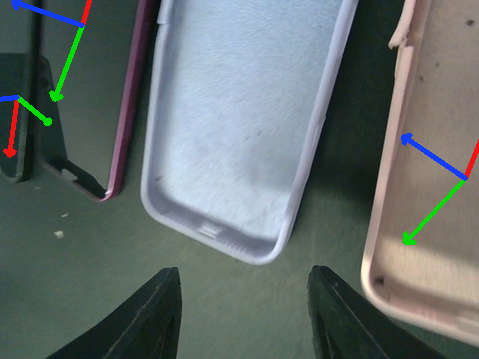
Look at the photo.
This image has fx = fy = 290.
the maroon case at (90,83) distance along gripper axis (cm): 9.0
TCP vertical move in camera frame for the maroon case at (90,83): up
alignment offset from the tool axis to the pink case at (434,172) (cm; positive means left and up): [-6.5, 3.1]
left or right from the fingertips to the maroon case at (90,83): left
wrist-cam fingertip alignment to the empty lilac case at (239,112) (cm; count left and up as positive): [0.2, 4.3]
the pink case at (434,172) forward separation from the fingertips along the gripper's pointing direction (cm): 2.0
